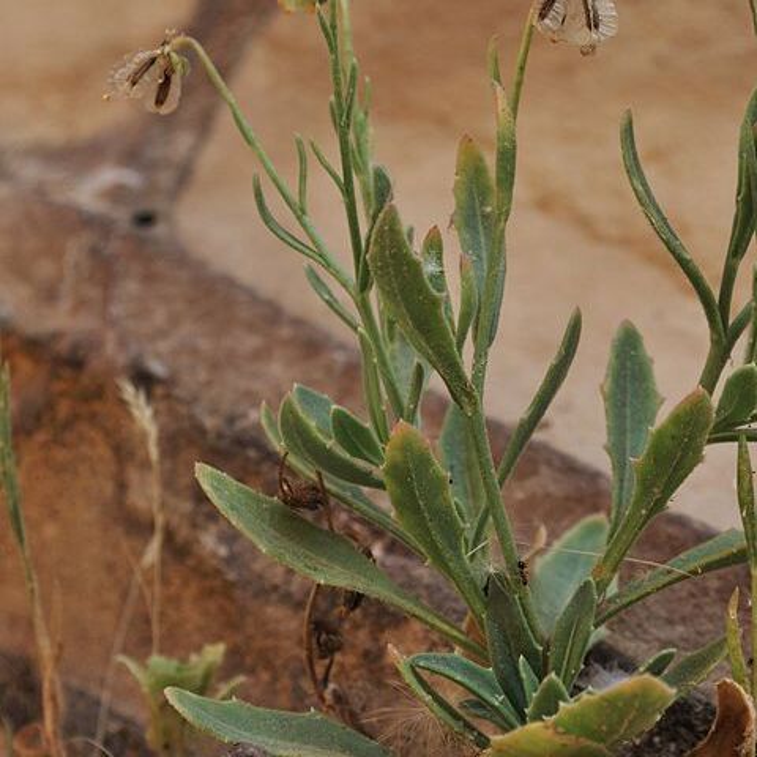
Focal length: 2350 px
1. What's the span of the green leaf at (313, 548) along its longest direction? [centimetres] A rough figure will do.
Roughly 5 cm.
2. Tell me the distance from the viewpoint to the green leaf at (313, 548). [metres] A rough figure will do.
It's roughly 0.37 m from the lens.
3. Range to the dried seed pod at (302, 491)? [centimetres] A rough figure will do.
It's 37 cm away.
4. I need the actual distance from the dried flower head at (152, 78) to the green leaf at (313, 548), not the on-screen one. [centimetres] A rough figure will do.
Around 8 cm, point to point.
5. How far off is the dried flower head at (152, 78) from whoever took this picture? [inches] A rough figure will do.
That's 14 in.
